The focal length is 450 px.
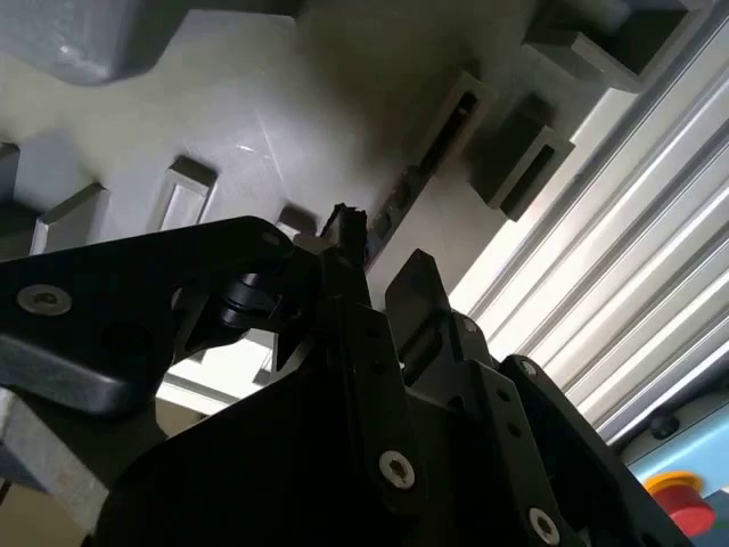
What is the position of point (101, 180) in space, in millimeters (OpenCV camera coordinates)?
(-107, -38, 183)

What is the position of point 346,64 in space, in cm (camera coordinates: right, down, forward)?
(-0.6, -7.7, 16.5)

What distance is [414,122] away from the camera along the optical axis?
0.18 meters

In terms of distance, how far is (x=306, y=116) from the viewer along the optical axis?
0.17 metres

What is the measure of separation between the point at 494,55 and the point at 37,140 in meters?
0.18

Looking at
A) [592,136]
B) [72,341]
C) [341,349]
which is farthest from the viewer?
[592,136]

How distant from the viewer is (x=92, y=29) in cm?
15.6

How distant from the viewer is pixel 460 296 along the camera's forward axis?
8.98 inches

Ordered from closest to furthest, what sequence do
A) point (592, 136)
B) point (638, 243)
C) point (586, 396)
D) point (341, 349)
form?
1. point (341, 349)
2. point (592, 136)
3. point (638, 243)
4. point (586, 396)

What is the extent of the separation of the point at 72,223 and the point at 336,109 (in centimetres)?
11.2

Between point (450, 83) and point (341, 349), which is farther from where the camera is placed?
point (450, 83)

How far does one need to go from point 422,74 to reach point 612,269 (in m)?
0.14

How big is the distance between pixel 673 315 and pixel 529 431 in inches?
8.03

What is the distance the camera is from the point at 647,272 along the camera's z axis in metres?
0.22

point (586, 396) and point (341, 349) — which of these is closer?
point (341, 349)

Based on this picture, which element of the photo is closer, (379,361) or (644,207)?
(379,361)

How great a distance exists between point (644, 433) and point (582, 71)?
233 millimetres

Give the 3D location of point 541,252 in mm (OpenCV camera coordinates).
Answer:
(86, -10, 216)

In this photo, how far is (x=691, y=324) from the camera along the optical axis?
24.0 centimetres

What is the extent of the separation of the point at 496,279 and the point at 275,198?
11.4 cm

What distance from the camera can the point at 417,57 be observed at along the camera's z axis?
165mm

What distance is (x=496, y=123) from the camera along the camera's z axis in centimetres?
17.7

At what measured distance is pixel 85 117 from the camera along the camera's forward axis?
6.72 inches
